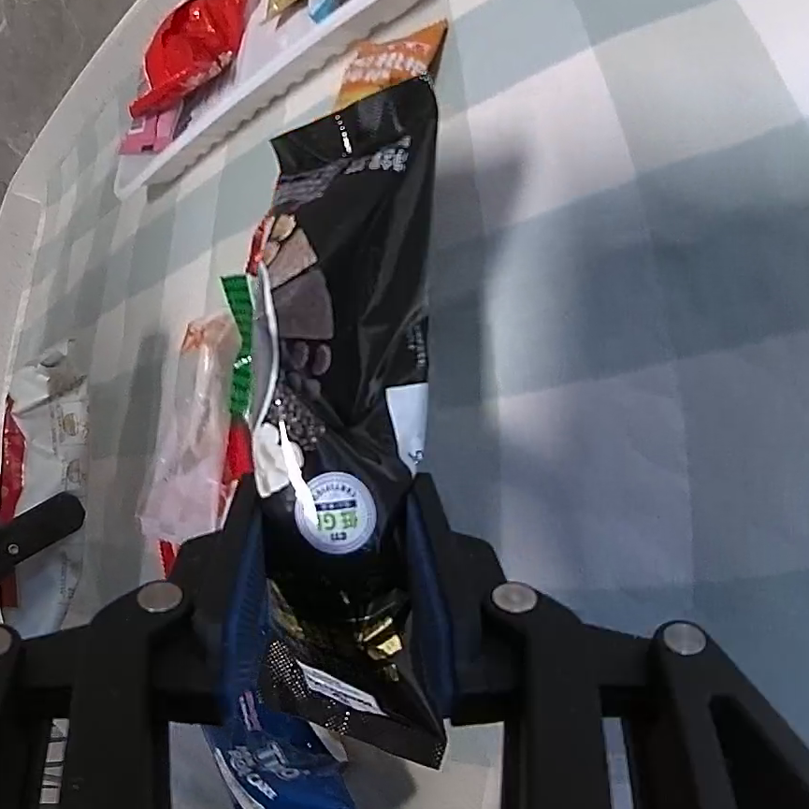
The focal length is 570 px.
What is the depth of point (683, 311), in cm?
12.6
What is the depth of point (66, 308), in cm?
48.4
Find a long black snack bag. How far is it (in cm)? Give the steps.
Location: (343, 234)
Opposite edges: (263, 424), (423, 422)
Size in the image = sqrt((423 - 263)^2 + (424 - 422)^2) = 160 px
Physical size: about 3.2 cm
Depth = focal length * physical size / size in the image = 570 * 3.2 / 160 = 11.4 cm
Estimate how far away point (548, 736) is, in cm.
5.0
